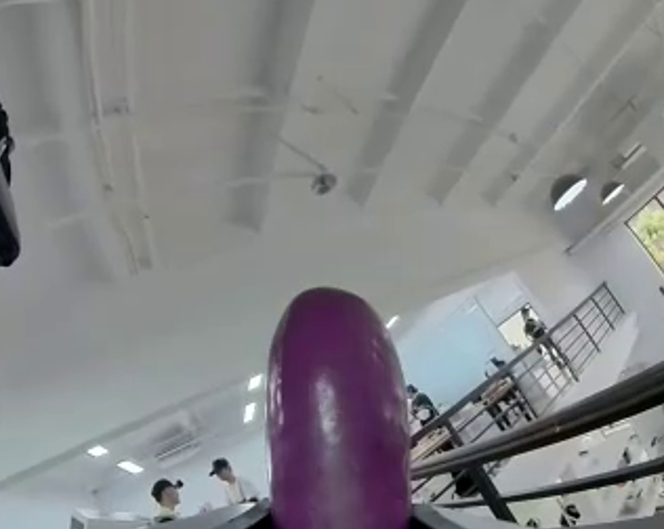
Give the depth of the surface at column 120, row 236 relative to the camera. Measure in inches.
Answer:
About 96.6 inches
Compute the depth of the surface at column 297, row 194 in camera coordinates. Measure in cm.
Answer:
About 366.9 centimetres
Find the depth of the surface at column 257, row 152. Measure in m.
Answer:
About 2.966 metres
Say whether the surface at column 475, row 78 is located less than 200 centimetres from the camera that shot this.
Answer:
No
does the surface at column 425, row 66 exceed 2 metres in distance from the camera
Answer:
Yes
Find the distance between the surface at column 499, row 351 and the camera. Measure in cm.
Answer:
About 589.5 centimetres
